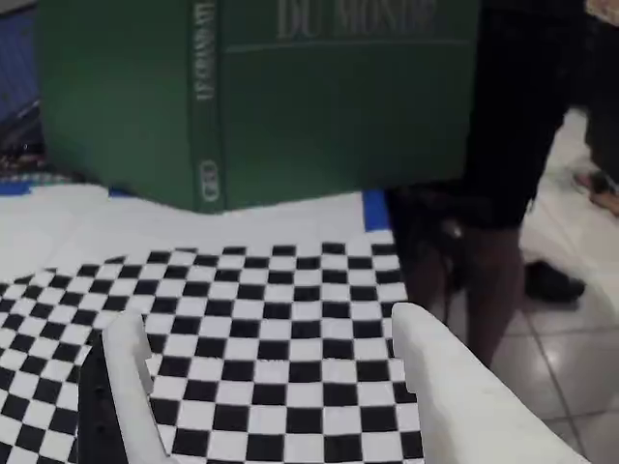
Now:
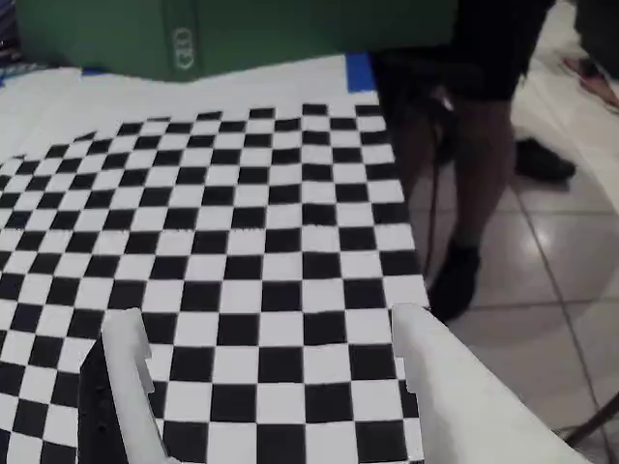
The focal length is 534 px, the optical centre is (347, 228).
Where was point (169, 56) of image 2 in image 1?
[195, 186]
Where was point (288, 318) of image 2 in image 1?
[310, 440]
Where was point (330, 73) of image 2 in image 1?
[347, 212]
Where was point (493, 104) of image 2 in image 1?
[502, 231]
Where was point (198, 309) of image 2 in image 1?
[228, 429]
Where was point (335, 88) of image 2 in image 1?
[352, 227]
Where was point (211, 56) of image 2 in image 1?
[236, 190]
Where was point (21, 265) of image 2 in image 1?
[58, 373]
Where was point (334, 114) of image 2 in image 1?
[351, 253]
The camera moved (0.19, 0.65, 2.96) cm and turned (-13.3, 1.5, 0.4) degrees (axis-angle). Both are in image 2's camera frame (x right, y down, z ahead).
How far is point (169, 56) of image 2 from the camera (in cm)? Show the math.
In image 1: (195, 186)
Lens distortion: too large to triangulate
Depth by eye: about 40.7 cm
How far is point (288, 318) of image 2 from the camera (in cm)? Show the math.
In image 1: (310, 440)
Lens distortion: too large to triangulate
Depth by eye: about 24.7 cm
